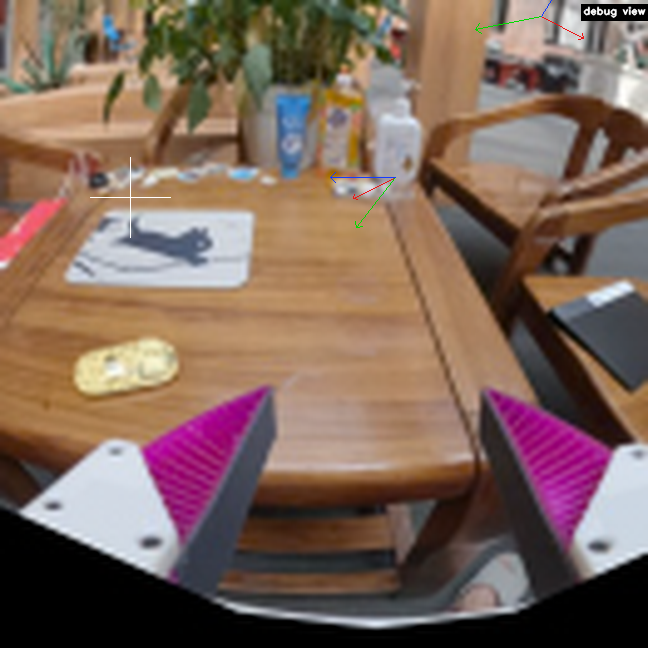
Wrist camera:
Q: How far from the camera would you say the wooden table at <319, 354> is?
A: 17.5 in
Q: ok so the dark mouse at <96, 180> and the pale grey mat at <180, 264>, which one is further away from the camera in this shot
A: The dark mouse
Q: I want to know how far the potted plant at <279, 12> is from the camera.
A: 39.8 in
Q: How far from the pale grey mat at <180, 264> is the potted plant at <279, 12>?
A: 36.8 in
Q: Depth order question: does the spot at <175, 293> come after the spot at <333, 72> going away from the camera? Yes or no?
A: No
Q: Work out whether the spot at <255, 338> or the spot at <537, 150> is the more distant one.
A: The spot at <537, 150>
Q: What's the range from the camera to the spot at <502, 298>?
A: 36.7 in
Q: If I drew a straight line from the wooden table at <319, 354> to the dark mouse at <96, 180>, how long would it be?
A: 23.3 in
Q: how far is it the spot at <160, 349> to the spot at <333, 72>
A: 38.9 in
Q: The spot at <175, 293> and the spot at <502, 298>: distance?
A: 28.5 in
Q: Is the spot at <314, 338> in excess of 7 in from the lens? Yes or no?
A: Yes
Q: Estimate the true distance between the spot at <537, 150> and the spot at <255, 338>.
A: 141.1 in
